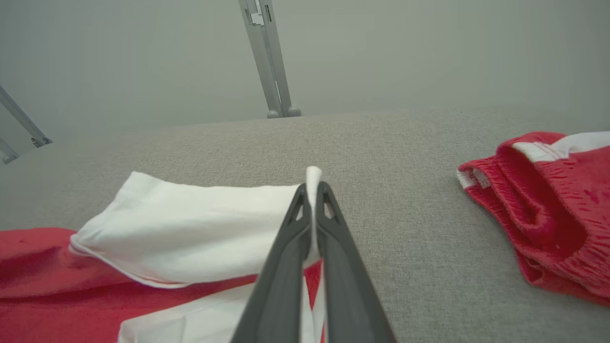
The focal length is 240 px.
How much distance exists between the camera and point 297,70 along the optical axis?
2.125ft

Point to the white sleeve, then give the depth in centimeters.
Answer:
(191, 229), 12.8 centimeters

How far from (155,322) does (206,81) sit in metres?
0.675

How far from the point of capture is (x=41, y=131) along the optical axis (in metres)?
0.904

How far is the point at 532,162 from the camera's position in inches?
6.22

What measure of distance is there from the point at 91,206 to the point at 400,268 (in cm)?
34.4

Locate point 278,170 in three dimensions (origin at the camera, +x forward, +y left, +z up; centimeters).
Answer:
(27.0, 3.1, -0.1)

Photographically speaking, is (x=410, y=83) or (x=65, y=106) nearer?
(x=410, y=83)

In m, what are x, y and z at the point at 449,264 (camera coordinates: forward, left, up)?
(0.166, -0.103, -0.068)

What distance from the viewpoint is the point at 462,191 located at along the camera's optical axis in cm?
21.3

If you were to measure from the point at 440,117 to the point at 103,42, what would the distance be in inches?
34.31

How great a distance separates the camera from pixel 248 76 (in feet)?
2.186

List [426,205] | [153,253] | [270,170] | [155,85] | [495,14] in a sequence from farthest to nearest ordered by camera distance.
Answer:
1. [155,85]
2. [495,14]
3. [270,170]
4. [426,205]
5. [153,253]

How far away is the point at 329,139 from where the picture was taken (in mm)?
312

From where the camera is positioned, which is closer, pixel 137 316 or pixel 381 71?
pixel 137 316

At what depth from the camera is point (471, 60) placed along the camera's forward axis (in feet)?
1.874

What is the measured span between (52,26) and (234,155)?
0.795 meters

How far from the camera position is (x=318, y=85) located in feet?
2.201
